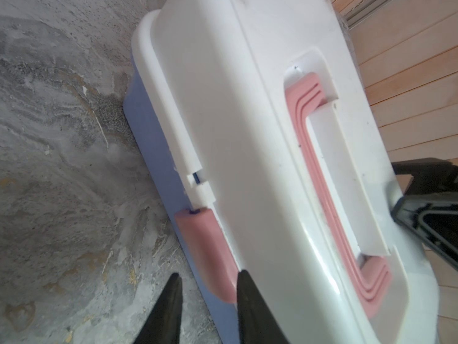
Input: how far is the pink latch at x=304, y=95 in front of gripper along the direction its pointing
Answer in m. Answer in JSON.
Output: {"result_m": 0.056}
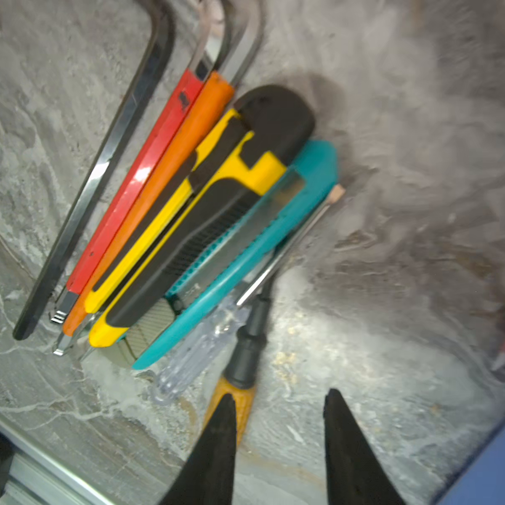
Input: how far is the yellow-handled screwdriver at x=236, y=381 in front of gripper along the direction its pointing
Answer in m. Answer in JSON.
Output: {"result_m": 0.034}
